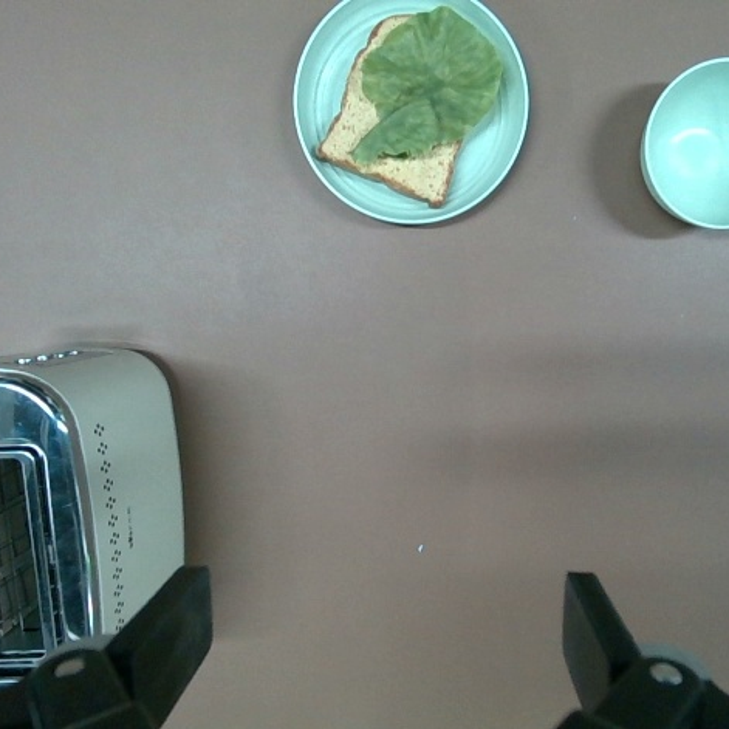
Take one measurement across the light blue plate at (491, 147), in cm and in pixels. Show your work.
Physical size ≈ 19.7 cm
Edges: (294, 112), (528, 112)
Apparent size = 528 − 294 = 234 px
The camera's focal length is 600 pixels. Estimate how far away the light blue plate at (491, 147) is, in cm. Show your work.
Distance = focal length × physical size / apparent size = 600 × 19.7 / 234 = 50.5 cm
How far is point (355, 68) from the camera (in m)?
0.495
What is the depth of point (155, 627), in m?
0.122
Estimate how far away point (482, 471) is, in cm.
56.7
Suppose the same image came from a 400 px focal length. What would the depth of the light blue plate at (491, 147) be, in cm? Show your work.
Distance = focal length × physical size / apparent size = 400 × 19.7 / 234 = 33.7 cm
